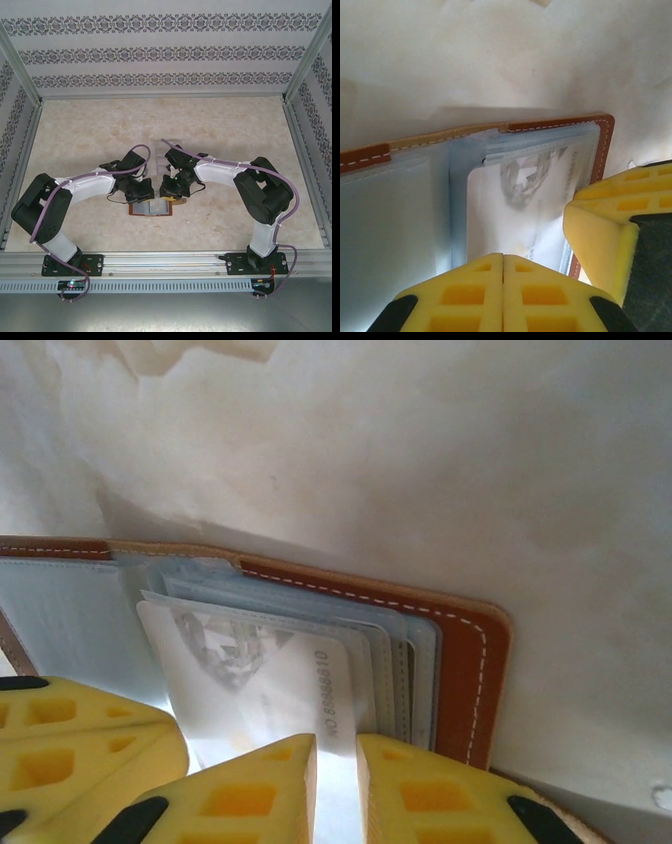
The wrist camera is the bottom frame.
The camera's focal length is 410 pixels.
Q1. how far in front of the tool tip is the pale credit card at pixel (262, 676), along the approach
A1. The fingertips would come level with the pale credit card at pixel (262, 676) after a forward move of 6 mm.

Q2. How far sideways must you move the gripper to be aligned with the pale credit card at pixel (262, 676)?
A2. The lateral offset of the pale credit card at pixel (262, 676) from the gripper fingertips is 17 mm to the left.

